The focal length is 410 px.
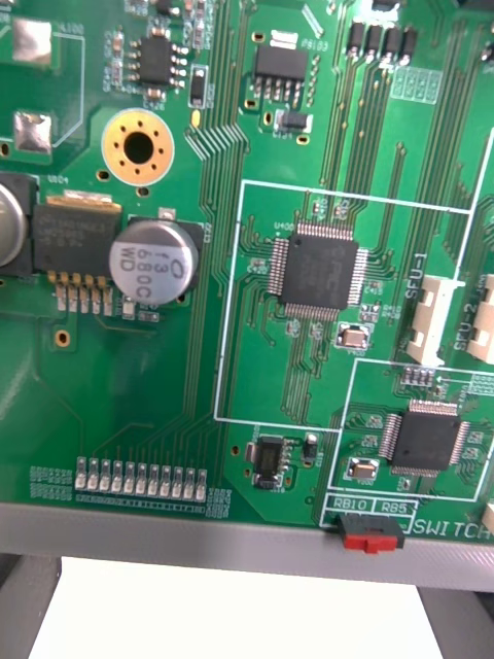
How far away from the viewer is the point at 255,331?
6.1 centimetres

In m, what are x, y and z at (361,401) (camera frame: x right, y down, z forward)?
(0.019, 0.011, 0.064)

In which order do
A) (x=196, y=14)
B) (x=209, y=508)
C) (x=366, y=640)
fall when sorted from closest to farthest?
(x=196, y=14)
(x=209, y=508)
(x=366, y=640)

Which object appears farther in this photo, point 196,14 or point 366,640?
point 366,640

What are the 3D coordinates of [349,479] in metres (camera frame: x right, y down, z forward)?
(0.018, 0.025, 0.068)

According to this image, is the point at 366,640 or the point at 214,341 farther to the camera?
the point at 366,640

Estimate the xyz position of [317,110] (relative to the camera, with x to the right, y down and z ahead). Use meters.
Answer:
(0.010, -0.029, 0.053)

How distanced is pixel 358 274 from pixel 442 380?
22mm

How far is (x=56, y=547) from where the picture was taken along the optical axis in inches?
2.82

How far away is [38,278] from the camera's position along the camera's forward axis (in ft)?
0.190

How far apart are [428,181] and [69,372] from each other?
0.194ft

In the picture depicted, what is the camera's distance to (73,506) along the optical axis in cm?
6.9

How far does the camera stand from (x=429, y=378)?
0.063 m

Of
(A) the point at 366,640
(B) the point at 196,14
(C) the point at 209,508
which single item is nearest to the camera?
(B) the point at 196,14

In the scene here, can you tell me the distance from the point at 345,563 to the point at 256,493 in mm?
23

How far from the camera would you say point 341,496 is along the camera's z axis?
6.9 cm

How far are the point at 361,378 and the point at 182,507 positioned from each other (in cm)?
3.7

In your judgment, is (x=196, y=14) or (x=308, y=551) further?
(x=308, y=551)

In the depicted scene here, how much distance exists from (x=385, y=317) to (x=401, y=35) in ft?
0.121

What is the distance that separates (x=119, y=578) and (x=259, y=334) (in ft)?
0.840

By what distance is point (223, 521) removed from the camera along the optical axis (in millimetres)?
70

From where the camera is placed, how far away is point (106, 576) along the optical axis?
24.9 centimetres

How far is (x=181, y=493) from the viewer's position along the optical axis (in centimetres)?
6.8
